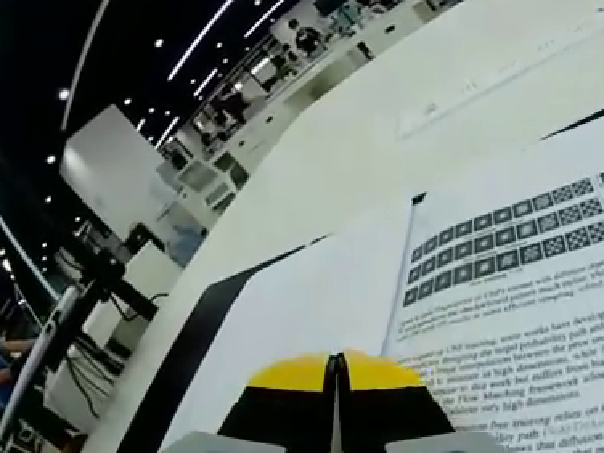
How far is the spot at pixel (476, 57) from me, looking through this camera? Around 31 cm.
Estimate the true distance between the spot at pixel (146, 349) and the spot at pixel (246, 341). Around 28 cm.
Which is nearest the camera out of the spot at pixel (146, 349) and the spot at pixel (146, 224)? The spot at pixel (146, 349).
How much depth separates the spot at pixel (246, 341) from the spot at pixel (323, 18)? Around 453 cm.
